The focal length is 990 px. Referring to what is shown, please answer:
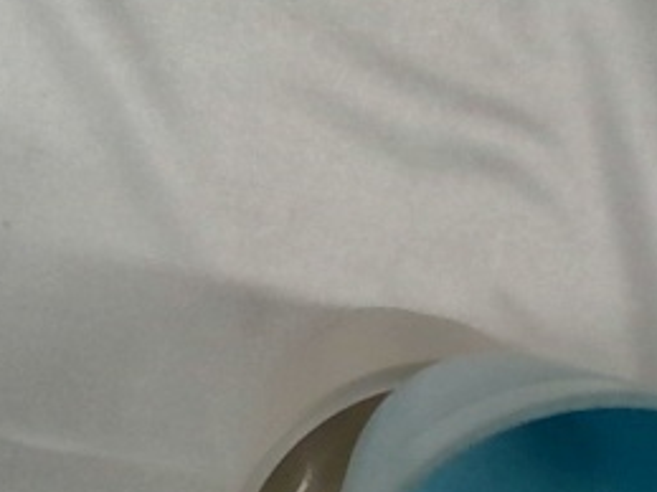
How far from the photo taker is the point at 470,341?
289 millimetres

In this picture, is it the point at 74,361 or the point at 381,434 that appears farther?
the point at 74,361

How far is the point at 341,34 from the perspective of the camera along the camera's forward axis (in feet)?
0.910

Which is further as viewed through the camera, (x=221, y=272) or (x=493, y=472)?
(x=221, y=272)

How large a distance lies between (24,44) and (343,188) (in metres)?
0.096

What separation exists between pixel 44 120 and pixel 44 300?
5.0cm

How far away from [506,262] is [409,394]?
99mm

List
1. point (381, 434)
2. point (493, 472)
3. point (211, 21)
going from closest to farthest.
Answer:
point (381, 434), point (493, 472), point (211, 21)

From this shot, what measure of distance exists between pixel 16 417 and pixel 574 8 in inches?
7.78

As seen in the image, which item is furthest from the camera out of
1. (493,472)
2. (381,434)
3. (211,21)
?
(211,21)

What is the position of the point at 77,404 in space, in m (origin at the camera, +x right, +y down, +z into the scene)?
(-0.071, 0.045, 0.285)

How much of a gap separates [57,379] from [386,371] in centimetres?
9.3

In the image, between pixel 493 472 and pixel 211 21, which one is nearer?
pixel 493 472

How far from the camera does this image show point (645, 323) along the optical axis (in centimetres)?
29.2

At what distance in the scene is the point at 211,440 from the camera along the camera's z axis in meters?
0.288

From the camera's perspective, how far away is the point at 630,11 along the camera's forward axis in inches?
11.05

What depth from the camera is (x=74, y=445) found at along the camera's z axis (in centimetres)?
28.6

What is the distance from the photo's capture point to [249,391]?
0.287 meters

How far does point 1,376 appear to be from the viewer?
0.283m

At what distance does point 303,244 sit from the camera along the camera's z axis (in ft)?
0.930

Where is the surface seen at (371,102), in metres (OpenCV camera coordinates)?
(0.013, -0.041, 0.280)

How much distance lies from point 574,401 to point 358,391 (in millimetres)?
113

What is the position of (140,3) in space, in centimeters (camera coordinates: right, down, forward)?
(-5.1, -6.7, 27.3)
